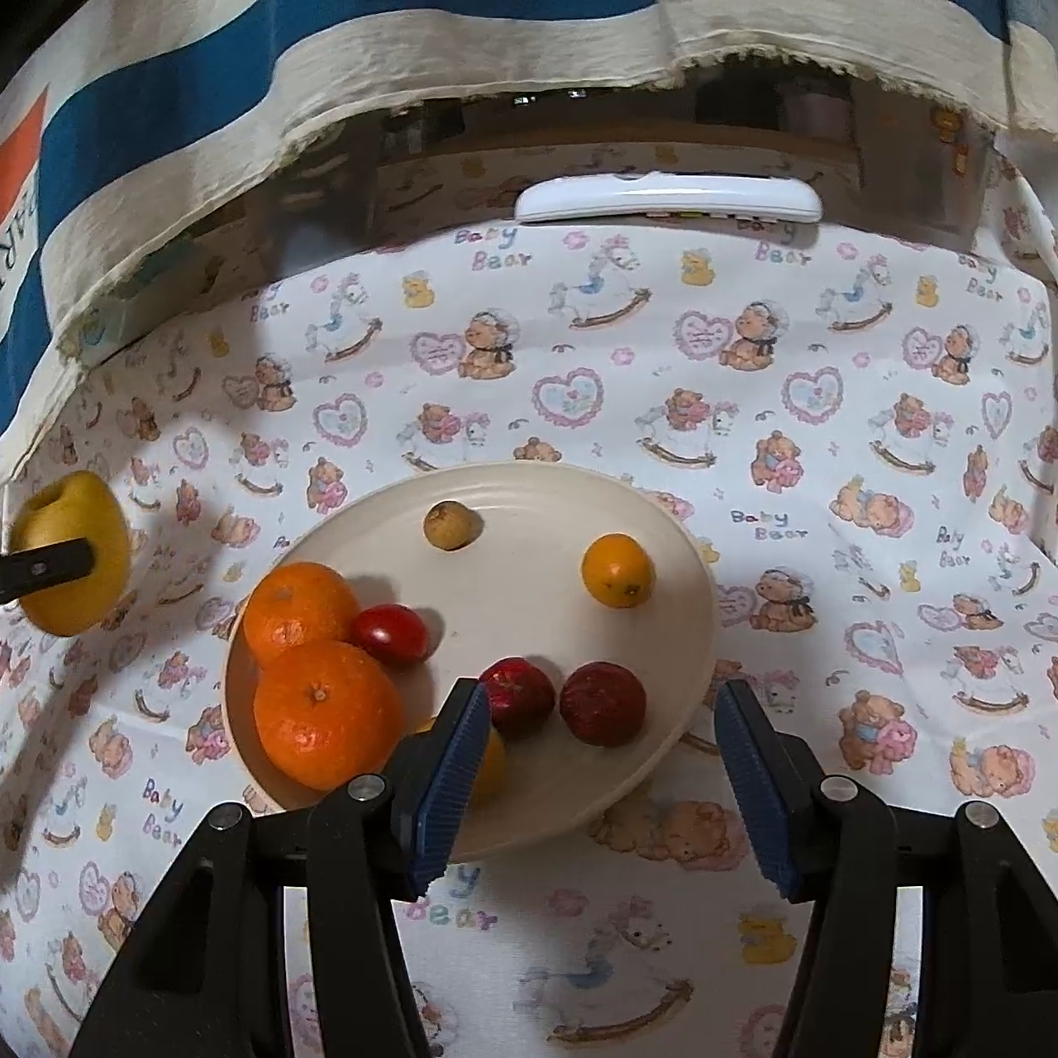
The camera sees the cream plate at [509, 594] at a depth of 21.2 cm.
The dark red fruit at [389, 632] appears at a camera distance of 17.1 cm.
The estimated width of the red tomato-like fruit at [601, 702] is 2.6 cm.
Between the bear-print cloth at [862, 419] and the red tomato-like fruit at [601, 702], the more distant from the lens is the bear-print cloth.
